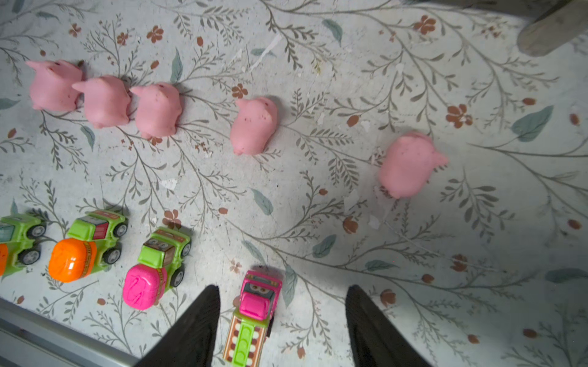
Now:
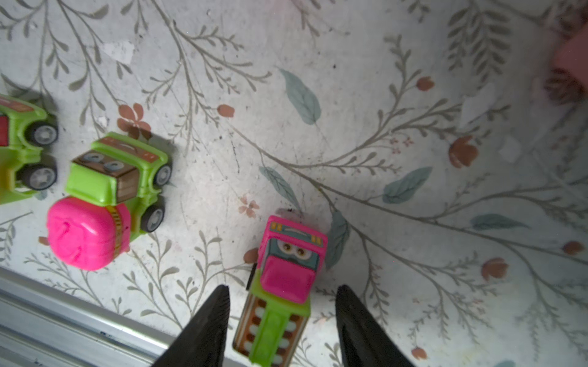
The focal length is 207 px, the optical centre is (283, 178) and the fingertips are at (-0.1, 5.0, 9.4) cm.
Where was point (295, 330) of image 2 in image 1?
[258, 338]
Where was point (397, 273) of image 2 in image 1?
[330, 306]
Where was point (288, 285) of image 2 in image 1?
[254, 309]
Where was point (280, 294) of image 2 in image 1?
[249, 315]
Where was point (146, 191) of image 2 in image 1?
[177, 259]
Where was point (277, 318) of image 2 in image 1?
[247, 330]
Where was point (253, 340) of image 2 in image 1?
[234, 348]
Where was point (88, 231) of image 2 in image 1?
[146, 283]
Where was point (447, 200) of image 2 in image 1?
[348, 253]
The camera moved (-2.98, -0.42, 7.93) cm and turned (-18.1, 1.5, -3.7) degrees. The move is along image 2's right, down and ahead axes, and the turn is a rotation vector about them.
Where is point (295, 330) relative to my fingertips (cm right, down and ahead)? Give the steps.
Same point in image 1: (258, 338)
Lens distortion: small
Without the rotation = (258, 338) rotated by (18.1, -1.5, 3.7) degrees = (250, 250)
Disparity in y = 250 - 330 = -80 px
Pixels from centre = 250 - 178 = 72 px
Depth = (focal length * move down - pixels from centre * move ahead) / disparity = (207 * (-0.42) - 72 * 7.93) / (-80) = (-86.94 - 570.96) / (-80) = -657.9 / (-80) = 8.2 cm
Right of the camera ~ 0.5 cm
Down from the camera ~ 5.7 cm
From the fingertips = (right, down, depth) - fingertips = (0.5, 5.7, 8.2) - (-0.1, 5.0, 9.4) = (0.6, 0.7, -1.2) cm
Would closing now pinch that exact spot? yes
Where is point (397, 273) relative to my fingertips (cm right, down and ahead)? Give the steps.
Same point in image 1: (330, 306)
Lens distortion: small
Without the rotation = (330, 306) rotated by (18.1, -1.5, 3.7) degrees = (313, 230)
Disparity in x = 313 - 397 = -84 px
Pixels from centre = 313 - 283 = 30 px
Depth = (focal length * move right - pixels from centre * move ahead) / disparity = (207 * (-2.98) - 30 * 7.93) / (-84) = (-616.86 - 237.9) / (-84) = -854.76 / (-84) = 10.2 cm
Right of the camera ~ 5.7 cm
Down from the camera ~ 4.4 cm
From the fingertips = (right, down, depth) - fingertips = (5.7, 4.4, 10.2) - (-0.1, 5.0, 9.4) = (5.8, -0.6, 0.8) cm
Would closing now pinch that exact spot? no
